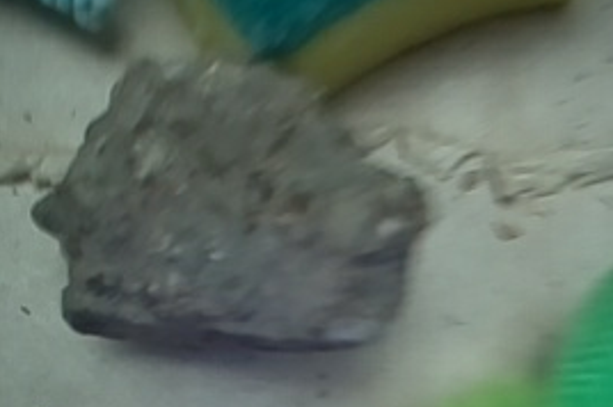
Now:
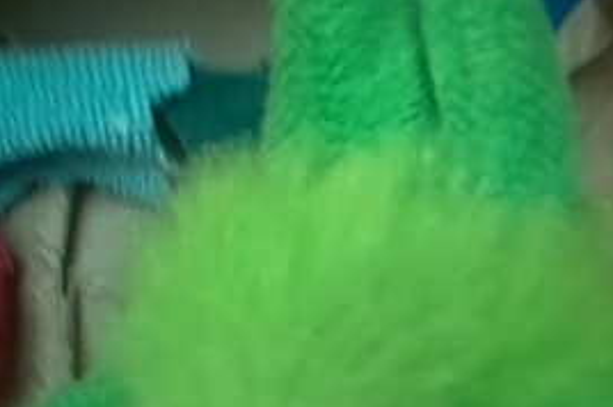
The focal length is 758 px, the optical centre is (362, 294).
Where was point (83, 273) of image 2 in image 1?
out of view
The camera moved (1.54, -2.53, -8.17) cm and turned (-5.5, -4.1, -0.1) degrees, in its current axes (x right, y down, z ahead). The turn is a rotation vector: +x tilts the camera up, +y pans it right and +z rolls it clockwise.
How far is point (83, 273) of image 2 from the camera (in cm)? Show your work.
Match in image 1: out of view, so can't triangulate
Depth ≈ 17.7 cm
